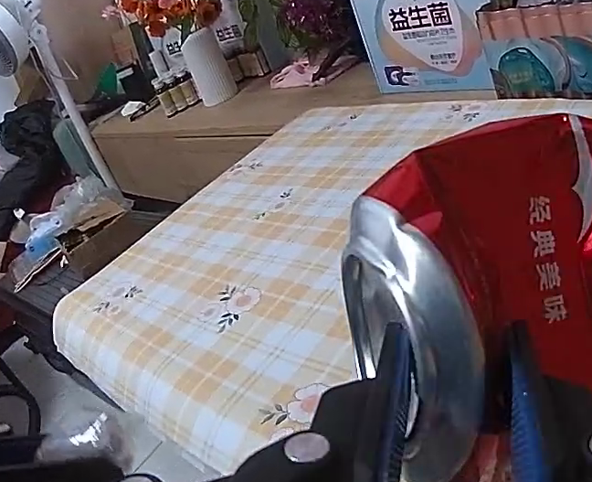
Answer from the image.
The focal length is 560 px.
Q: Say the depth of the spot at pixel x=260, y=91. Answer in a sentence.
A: I'd estimate 136 cm.
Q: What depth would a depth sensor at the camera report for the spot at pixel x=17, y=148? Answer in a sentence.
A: The spot at pixel x=17, y=148 sits about 187 cm away.
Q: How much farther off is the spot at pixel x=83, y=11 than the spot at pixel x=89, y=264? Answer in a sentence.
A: The gap is 75 cm.
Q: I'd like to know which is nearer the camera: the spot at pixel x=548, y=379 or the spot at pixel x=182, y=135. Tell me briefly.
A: The spot at pixel x=548, y=379, I think.
